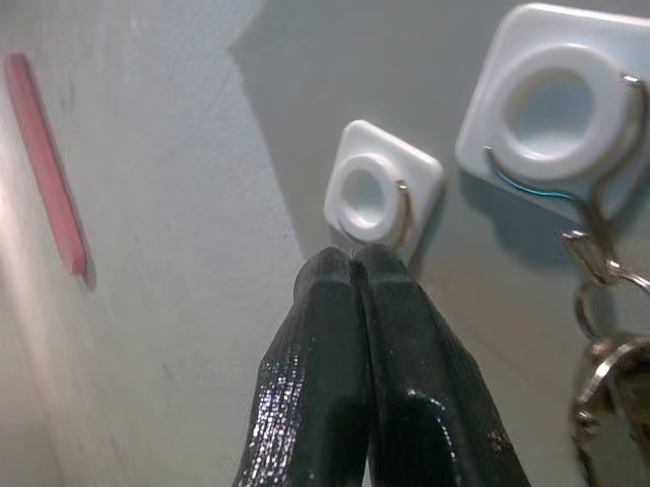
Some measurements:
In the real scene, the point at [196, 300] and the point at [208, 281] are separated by three centimetres, point to point.
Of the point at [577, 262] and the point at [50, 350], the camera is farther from the point at [50, 350].
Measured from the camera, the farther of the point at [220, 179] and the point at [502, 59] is the point at [220, 179].
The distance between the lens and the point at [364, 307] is seven centimetres.
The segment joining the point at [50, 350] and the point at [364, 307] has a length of eighty-nine centimetres.
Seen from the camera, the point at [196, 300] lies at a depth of twenty-eight centimetres.
